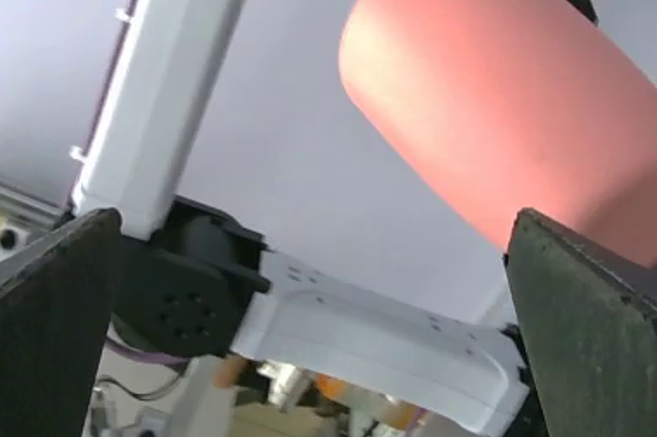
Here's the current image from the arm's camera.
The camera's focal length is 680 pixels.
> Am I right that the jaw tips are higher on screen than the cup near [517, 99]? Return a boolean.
false
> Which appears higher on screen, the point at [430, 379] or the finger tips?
the finger tips
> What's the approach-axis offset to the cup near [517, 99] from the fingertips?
43 mm
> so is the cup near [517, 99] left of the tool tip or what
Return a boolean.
false
